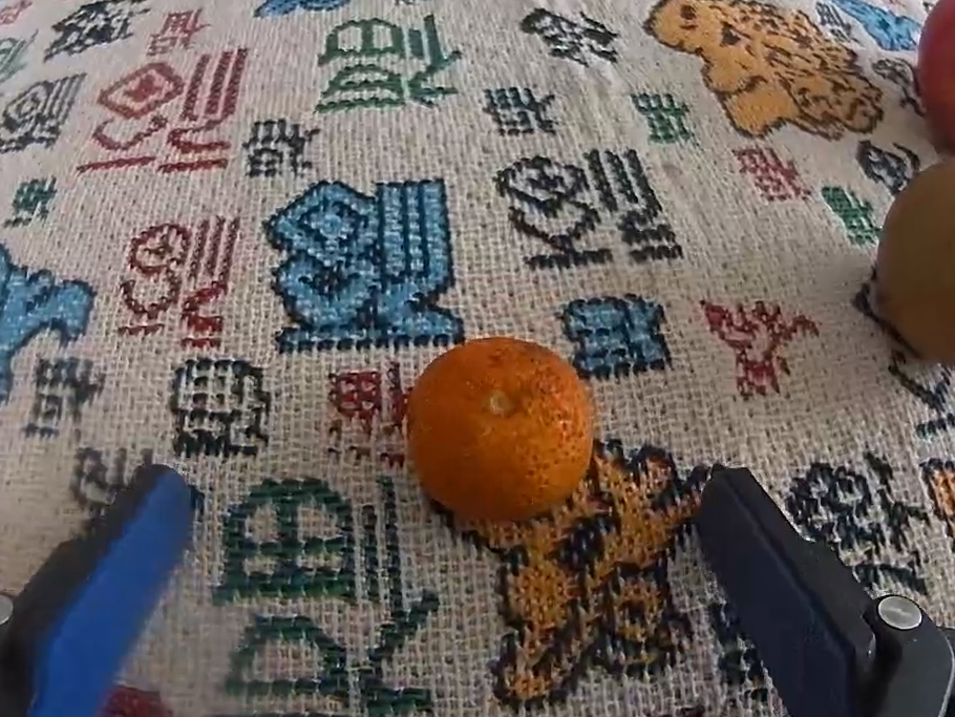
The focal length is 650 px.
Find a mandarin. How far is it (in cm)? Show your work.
Position in the image: (499, 413)
Endpoints: (407, 429), (592, 429)
Size in pixels = 592 - 407 = 185 px
Real size ≈ 3.0 cm
Depth = focal length × real size / size in pixels = 650 × 3.0 / 185 = 10.5 cm
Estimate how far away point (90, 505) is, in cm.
11.1
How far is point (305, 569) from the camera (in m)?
0.11
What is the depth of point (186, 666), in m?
0.09
